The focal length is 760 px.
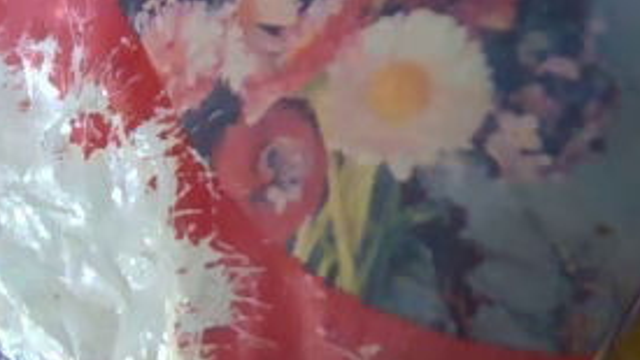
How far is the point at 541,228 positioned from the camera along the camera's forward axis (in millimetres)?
61

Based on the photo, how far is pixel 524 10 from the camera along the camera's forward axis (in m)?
0.065

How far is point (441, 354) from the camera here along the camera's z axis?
0.205ft

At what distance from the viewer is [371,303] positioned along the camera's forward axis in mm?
65

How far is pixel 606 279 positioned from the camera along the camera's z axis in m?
0.060

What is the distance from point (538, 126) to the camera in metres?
0.063

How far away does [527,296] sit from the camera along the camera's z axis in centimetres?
6.1

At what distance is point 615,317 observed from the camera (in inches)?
2.37
